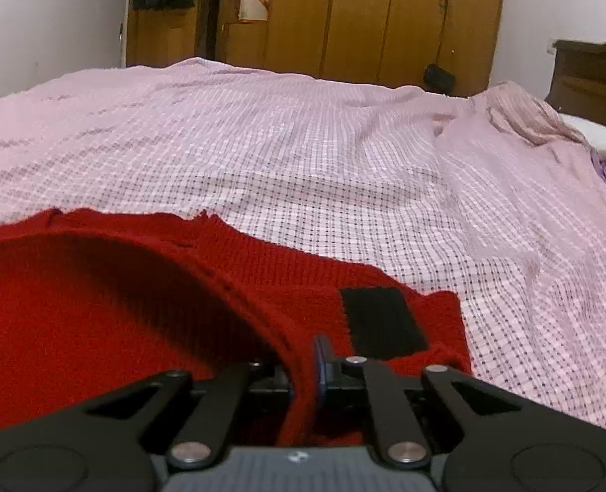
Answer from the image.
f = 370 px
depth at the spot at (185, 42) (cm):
264
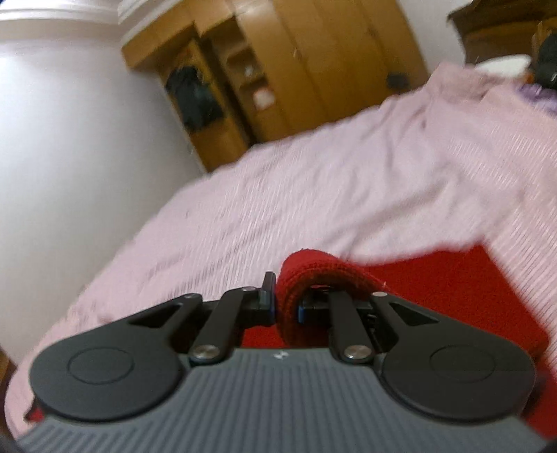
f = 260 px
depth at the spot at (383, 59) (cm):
210
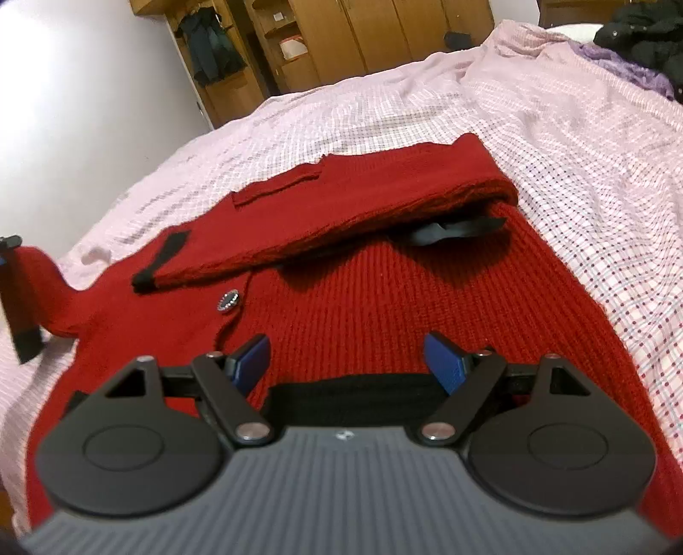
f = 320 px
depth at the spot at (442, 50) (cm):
212
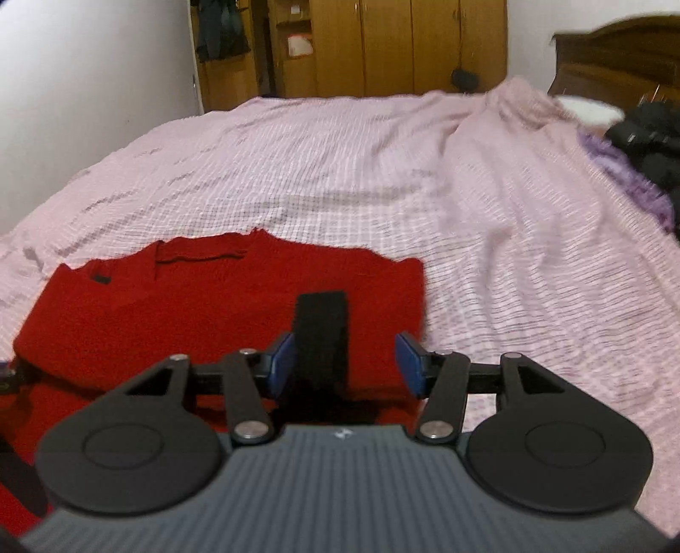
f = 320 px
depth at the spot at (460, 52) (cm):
203
